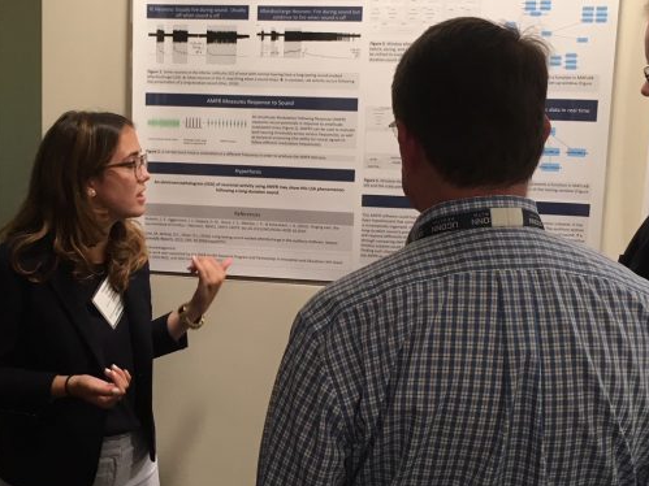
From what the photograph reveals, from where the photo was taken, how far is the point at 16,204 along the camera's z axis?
7664 mm

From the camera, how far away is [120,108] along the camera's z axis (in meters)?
2.55

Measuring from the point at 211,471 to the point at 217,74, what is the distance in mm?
1117

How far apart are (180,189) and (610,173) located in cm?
113

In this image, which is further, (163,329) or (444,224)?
(163,329)

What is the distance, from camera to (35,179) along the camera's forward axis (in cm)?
213

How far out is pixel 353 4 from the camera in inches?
98.3

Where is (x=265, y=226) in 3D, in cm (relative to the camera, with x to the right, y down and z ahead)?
(-16, -4, 257)

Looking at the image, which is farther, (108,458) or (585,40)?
(585,40)

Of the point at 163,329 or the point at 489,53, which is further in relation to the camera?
the point at 163,329

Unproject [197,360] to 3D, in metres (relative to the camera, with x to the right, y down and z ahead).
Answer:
(-0.36, 0.33, 2.61)

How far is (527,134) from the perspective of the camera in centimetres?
124

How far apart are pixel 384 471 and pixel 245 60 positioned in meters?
1.53

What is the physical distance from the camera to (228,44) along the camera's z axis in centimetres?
251

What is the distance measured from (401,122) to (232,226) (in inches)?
52.9

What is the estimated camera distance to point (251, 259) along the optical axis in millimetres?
2580

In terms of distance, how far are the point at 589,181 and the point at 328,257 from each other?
2.29 feet

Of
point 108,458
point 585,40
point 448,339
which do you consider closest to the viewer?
point 448,339

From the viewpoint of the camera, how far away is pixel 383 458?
1223mm

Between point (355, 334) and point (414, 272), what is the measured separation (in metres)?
0.11

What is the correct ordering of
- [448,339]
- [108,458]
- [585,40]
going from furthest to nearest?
[585,40], [108,458], [448,339]

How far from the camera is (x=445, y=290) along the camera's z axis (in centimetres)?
120

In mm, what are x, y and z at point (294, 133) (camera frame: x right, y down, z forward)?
(-83, -295, 2539)
